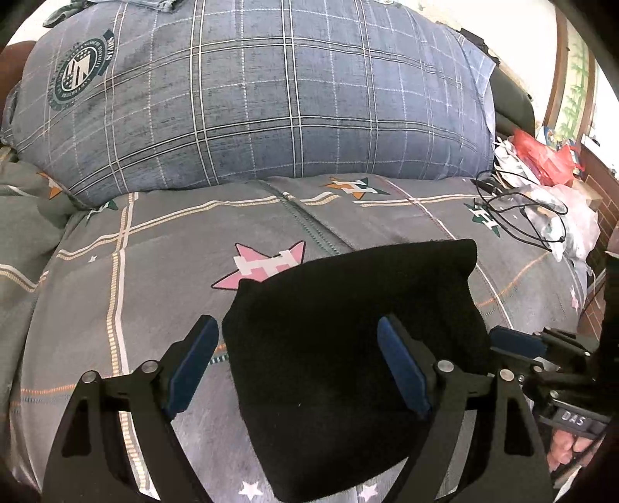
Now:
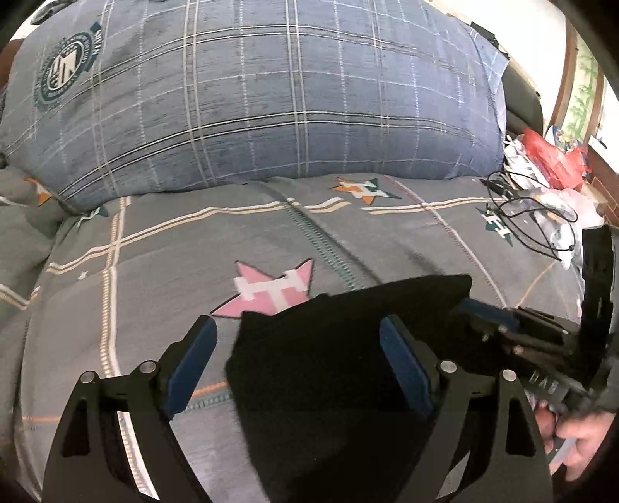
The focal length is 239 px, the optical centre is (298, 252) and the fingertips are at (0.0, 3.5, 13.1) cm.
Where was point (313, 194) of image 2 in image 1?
[307, 190]
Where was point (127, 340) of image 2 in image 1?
[133, 312]
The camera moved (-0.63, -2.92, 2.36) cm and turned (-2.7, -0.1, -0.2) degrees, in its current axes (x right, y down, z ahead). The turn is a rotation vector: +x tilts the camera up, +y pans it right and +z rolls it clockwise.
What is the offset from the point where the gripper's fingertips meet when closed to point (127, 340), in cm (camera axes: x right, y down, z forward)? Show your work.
In image 1: (133, 312)
Lens distortion: too large to triangulate
Estimated depth ≈ 15.4 cm
Right of the camera ≈ -14.5 cm
Down from the camera ≈ 7.4 cm
Offset = (right, down, depth) − fingertips = (-14.5, 7.4, 15.4) − (0.0, 3.5, 13.1) = (-14.5, 3.9, 2.3) cm
Would closing now pinch that exact spot? no
